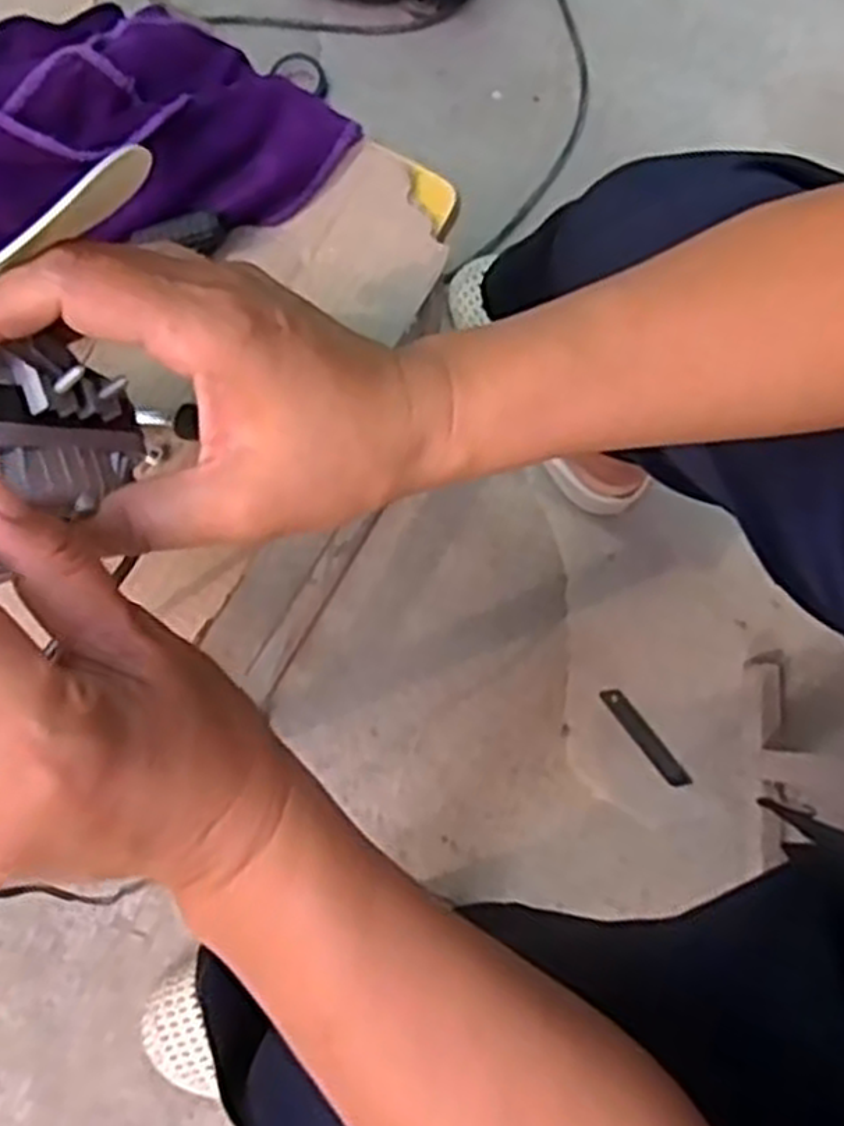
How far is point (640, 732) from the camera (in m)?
0.843
